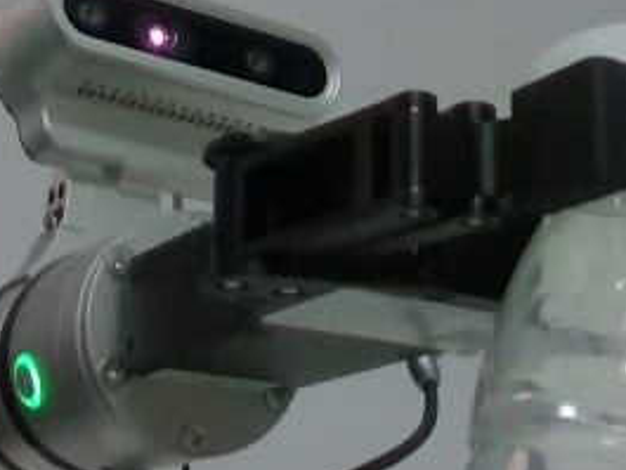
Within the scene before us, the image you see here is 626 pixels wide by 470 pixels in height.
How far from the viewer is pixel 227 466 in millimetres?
795

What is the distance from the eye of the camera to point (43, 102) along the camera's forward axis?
1.177 feet

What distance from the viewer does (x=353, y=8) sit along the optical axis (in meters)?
0.757

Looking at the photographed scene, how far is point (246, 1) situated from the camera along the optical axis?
0.748 m

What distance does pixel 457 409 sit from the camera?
806mm
